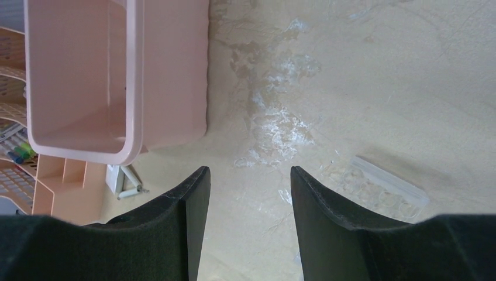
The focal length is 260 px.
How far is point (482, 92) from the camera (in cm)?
22.9
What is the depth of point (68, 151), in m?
0.289
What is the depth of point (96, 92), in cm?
40.4
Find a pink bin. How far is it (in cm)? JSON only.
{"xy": [116, 52], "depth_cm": 42.2}
